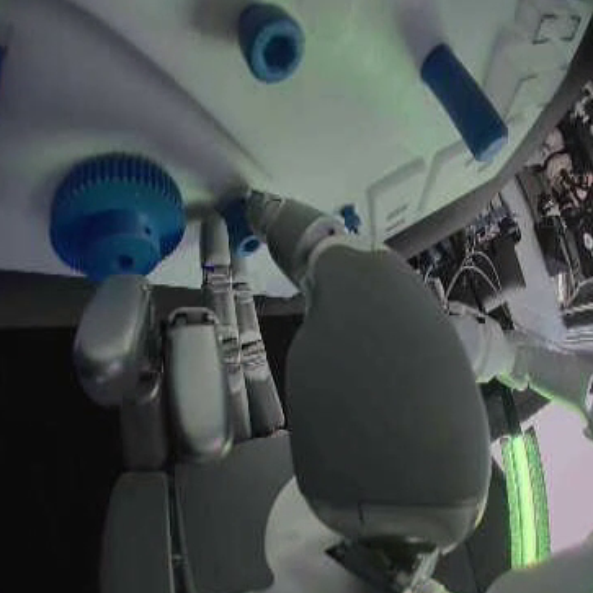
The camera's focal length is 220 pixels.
The camera sees the blue gear at (116,211) at a depth of 6.3 centimeters.
The spot at pixel (195,123) lies at a distance from the blue gear at (116,211) of about 3.9 centimeters.
The z-distance from the camera to the spot at pixel (329,200) is 16.0 centimeters.
